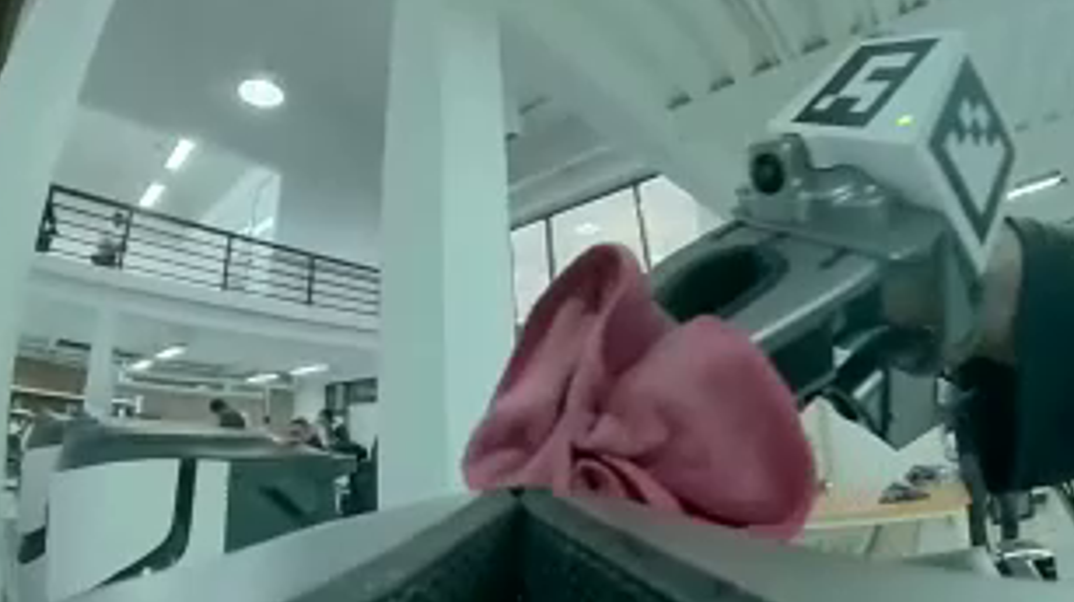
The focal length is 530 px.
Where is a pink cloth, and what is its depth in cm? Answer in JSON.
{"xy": [624, 404], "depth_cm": 15.5}
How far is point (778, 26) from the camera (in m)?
2.199
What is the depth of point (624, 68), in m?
2.366
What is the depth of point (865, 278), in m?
0.157
